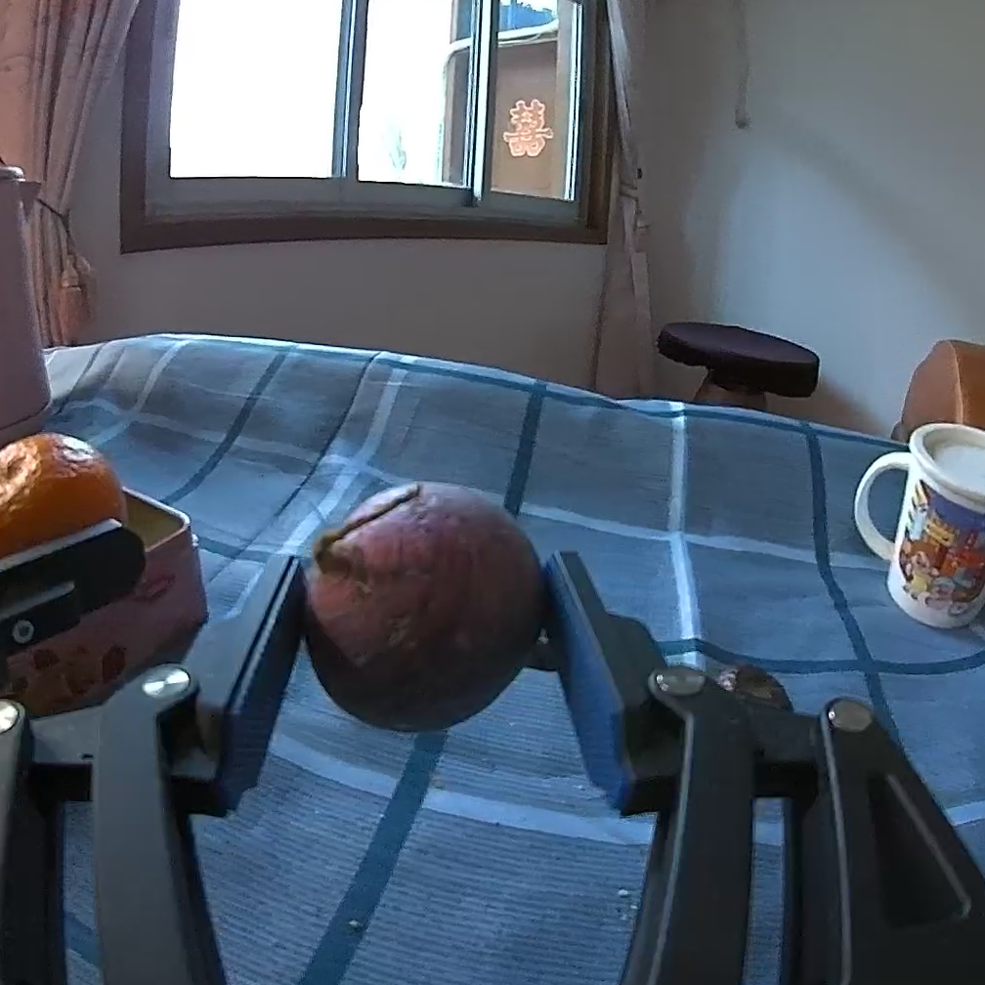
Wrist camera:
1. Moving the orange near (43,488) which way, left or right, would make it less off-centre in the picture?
right
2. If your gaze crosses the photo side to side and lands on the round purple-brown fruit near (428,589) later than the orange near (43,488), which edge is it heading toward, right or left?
right
